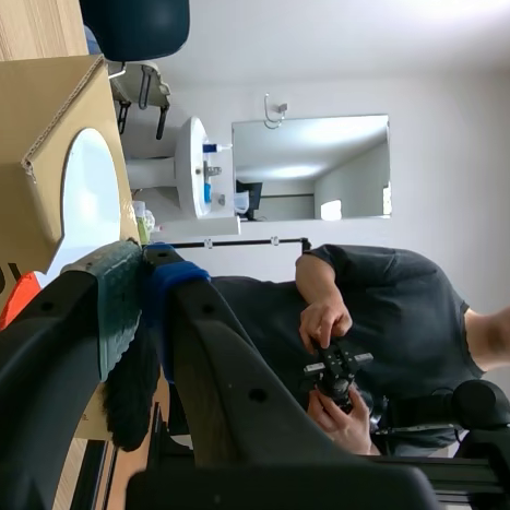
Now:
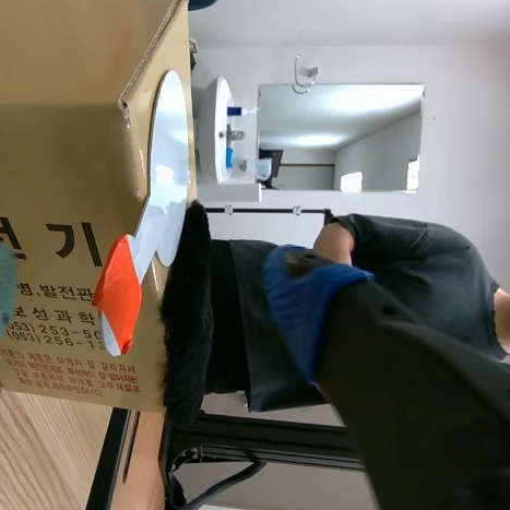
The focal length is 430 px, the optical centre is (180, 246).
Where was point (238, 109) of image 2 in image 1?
[213, 146]
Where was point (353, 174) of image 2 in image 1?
[332, 202]
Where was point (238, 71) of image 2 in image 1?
[212, 110]
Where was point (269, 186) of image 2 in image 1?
[250, 218]
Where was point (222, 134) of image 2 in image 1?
[199, 171]
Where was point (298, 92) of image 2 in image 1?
[270, 127]
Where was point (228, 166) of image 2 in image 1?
[207, 201]
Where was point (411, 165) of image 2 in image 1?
[385, 191]
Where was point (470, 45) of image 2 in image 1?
[428, 77]
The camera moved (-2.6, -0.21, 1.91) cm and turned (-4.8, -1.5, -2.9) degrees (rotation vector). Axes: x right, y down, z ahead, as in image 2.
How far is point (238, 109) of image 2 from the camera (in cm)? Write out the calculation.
In image 1: (213, 146)
Lens distortion: small
Corrected for the turn = (213, 146) rotated by (4.8, 1.5, 2.9) degrees = (231, 109)
Parallax in x = 231 - 238 = -7 px, too small to triangulate
Depth by eye ≈ 228.3 cm
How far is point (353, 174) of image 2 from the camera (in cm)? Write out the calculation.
In image 1: (332, 202)
Lens distortion: small
Corrected for the turn = (332, 202) rotated by (4.8, 1.5, 2.9) degrees = (350, 173)
Parallax in x = 350 - 353 = -3 px, too small to triangulate
Depth by eye ≈ 255.8 cm
